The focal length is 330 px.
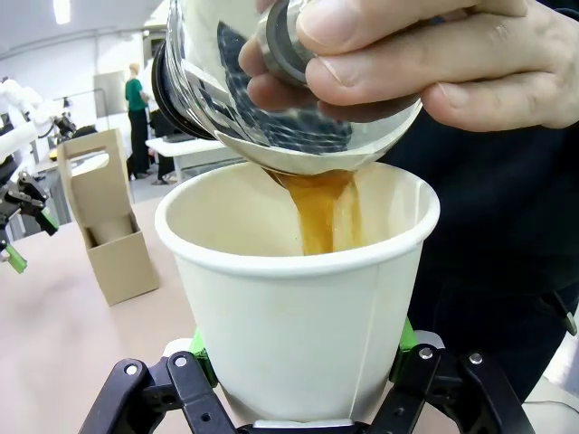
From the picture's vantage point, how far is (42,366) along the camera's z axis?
0.940ft

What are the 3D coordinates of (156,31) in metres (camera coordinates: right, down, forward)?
(-2.463, -3.579, 5.015)

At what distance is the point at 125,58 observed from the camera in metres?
4.838

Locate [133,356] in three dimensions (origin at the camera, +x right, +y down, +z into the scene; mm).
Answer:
(-175, 148, 320)

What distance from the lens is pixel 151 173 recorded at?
4.383 meters

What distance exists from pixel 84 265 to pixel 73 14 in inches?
196.03

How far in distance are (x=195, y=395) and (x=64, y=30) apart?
599.7 cm

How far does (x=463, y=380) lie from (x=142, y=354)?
0.336 metres

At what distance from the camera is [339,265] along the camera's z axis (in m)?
0.064

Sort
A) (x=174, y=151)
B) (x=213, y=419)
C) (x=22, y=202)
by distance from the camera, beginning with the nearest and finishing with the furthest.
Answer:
(x=213, y=419)
(x=22, y=202)
(x=174, y=151)

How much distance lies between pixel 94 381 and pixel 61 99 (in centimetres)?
598.7

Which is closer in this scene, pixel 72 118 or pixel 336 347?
pixel 336 347

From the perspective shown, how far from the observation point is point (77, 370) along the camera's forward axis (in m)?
0.290

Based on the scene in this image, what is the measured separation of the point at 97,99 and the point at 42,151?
2940 millimetres

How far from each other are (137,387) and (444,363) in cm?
9.8

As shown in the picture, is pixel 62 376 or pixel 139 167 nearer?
pixel 62 376

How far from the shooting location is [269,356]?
0.079m

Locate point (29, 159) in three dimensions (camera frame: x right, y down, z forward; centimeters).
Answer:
(-210.9, -52.5, 202.9)

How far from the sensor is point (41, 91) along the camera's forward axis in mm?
4091

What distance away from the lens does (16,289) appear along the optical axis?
43.1 cm

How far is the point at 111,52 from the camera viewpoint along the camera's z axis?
183.20 inches

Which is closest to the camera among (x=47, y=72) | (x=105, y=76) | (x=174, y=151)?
(x=174, y=151)

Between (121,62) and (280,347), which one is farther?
(121,62)
